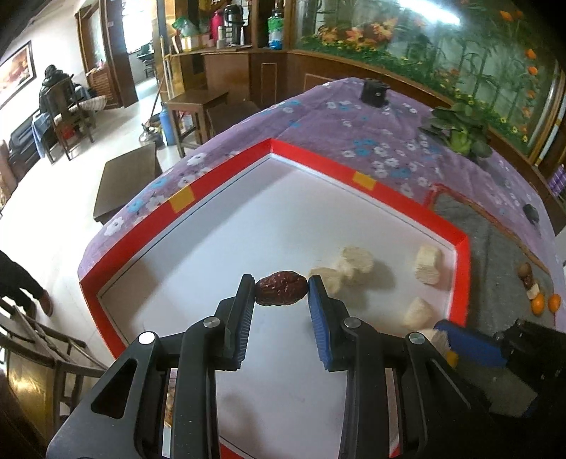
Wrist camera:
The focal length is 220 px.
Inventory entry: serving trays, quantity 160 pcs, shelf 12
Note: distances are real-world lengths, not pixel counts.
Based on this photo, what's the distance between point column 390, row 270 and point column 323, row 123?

~27.5cm

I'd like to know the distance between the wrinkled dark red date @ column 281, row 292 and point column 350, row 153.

~24.4cm

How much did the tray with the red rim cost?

The photo doesn't show a price for the tray, so I can't tell.

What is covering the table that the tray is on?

A purplish floral tablecloth

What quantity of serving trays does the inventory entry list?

The entry lists 160 pcs of serving trays.

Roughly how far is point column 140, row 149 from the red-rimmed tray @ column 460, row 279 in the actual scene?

~103.4cm

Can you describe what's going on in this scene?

A black gripper holds a small, dark, wrinkled fruit above a white tray with a red rim, which has a few pale pieces in it. The tray sits on a table with a patterned cloth, and a second dark robotic part is visible at the right. Behind it are wooden furniture, a leafy green and orange display, and a person sitting at the far left.

